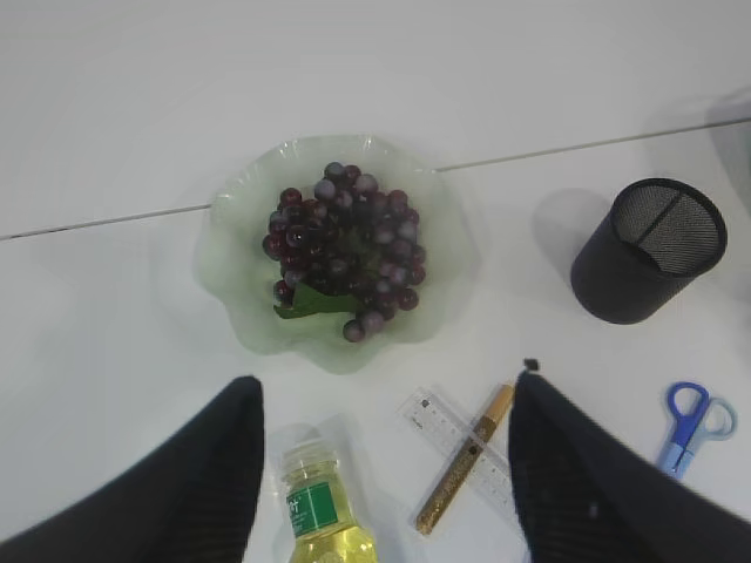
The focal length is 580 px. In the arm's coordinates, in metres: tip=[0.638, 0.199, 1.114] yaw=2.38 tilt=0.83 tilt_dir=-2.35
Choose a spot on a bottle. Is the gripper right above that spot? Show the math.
Bottle: at (330, 536)
Going straight down, the gripper lands at: (372, 513)
Error right in the picture ≈ -0.028 m
Error up in the picture ≈ -0.017 m
Picture right, in the arm's axes = (cos(yaw), sin(yaw)) = (cos(2.38), sin(2.38)) = (-0.724, 0.690)
Picture up, in the arm's axes = (-sin(yaw), cos(yaw)) = (-0.690, -0.724)
Move = error right × picture right + error up × picture up = -0.028 × (-0.724, 0.690) + (-0.017) × (-0.690, -0.724) = (0.032, -0.007) m
Goal = tip + move = (0.638, 0.199) + (0.032, -0.007) = (0.670, 0.192) m
Distance to move = √(0.032² + (-0.007)²) = 0.033 m
Lined up (within 0.02 m)? 0.033 ≥ 0.02, so no
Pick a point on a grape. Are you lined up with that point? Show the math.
Grape: at (324, 190)
Going straight down, the gripper lands at: (372, 513)
Error right in the picture ≈ -0.043 m
Error up in the picture ≈ 0.239 m
Picture right, in the arm's axes = (cos(yaw), sin(yaw)) = (cos(2.38), sin(2.38)) = (-0.724, 0.690)
Picture up, in the arm's axes = (-sin(yaw), cos(yaw)) = (-0.690, -0.724)
Move = error right × picture right + error up × picture up = -0.043 × (-0.724, 0.690) + 0.239 × (-0.690, -0.724) = (-0.134, -0.203) m
Goal = tip + move = (0.638, 0.199) + (-0.134, -0.203) = (0.504, -0.004) m
Distance to move = √((-0.134)² + (-0.203)²) = 0.243 m
Lined up (within 0.02 m)? 0.243 ≥ 0.02, so no
